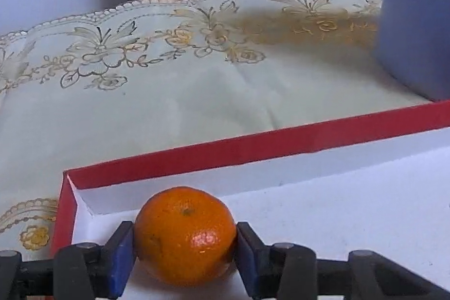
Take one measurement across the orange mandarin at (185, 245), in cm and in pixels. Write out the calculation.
True span ≈ 4.1 cm
Edges: (185, 186), (185, 287)
Apparent span = 287 - 186 = 101 px
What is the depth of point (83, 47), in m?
0.361
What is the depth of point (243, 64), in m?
0.304
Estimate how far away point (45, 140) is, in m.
0.254
